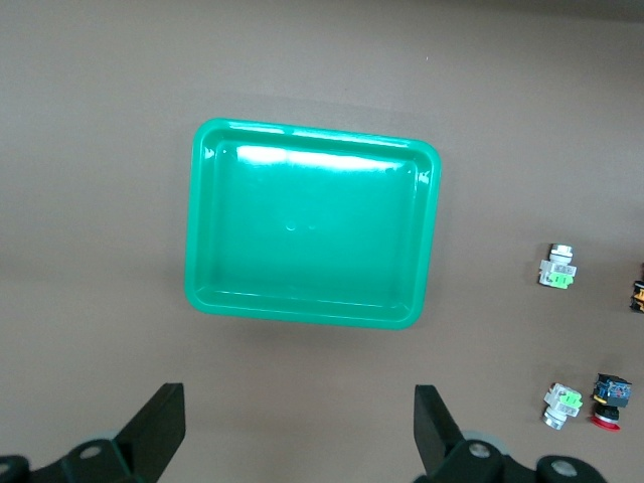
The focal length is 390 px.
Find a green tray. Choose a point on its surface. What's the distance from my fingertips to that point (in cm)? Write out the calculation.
Where the fingertips would meet: at (300, 393), depth ~ 16.4 cm
Green tray: at (312, 220), depth ~ 55.6 cm
Ahead = object depth - fingertip depth = 55.6 - 16.4 = 39.2 cm
Right of the fingertips ~ -0.8 cm
Down from the fingertips ~ -9.8 cm
Distance = sqrt(ahead**2 + right**2 + down**2) = sqrt(39.2**2 + (-0.8)**2 + (-9.8)**2) = 40.4 cm
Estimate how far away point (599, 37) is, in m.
0.540
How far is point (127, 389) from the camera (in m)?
0.576
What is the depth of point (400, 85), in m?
0.537
